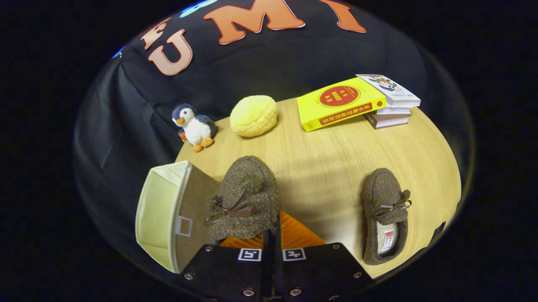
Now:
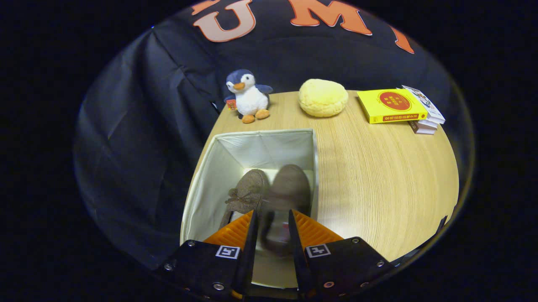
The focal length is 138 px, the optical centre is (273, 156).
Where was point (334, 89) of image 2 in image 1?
[254, 106]
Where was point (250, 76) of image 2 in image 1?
[188, 110]
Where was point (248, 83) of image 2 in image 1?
[187, 117]
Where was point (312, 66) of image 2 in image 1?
[253, 82]
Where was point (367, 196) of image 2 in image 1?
hidden
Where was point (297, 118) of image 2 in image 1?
[234, 141]
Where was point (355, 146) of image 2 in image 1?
[282, 162]
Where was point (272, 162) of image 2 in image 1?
hidden
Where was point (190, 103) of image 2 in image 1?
[163, 135]
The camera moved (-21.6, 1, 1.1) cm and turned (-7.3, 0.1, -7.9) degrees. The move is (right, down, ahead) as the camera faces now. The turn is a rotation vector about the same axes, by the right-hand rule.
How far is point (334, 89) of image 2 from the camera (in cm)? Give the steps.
Same point in image 1: (254, 106)
Lens distortion: too large to triangulate
Depth by eye ~ 35.0 cm
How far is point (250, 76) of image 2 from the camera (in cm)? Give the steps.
Same point in image 1: (188, 110)
Lens distortion: too large to triangulate
Depth by eye ~ 38.9 cm
